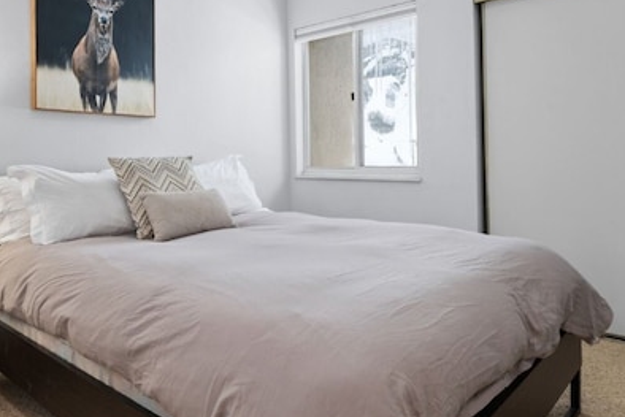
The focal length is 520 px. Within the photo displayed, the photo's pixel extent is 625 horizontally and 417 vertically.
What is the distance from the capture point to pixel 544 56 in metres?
3.09

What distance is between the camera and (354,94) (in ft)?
13.2

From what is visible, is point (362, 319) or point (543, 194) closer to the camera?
point (362, 319)

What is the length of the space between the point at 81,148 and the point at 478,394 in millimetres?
2361

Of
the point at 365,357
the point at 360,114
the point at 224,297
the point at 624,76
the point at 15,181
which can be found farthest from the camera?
the point at 360,114

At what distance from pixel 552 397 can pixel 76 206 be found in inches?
77.6

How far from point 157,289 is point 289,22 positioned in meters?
3.22

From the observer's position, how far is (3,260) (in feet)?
6.76

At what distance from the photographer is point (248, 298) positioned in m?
1.33

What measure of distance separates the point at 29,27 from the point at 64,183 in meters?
0.91

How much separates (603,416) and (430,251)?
969 mm

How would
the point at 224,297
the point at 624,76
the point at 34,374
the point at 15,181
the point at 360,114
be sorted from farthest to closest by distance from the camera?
the point at 360,114
the point at 624,76
the point at 15,181
the point at 34,374
the point at 224,297

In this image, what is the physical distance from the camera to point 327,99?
4204mm

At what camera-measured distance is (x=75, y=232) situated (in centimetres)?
219

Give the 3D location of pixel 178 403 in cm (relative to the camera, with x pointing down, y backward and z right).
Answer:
(44, -119, -31)

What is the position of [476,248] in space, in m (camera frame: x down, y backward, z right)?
(0.14, -1.97, 0.58)

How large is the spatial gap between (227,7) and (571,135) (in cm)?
236

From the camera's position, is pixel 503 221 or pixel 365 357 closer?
pixel 365 357

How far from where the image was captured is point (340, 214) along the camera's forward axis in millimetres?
4000

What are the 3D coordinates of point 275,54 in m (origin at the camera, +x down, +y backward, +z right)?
(-1.23, -4.07, -0.30)

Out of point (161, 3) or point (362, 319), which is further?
point (161, 3)

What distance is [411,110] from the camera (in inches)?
146

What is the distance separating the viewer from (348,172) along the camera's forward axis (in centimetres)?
398
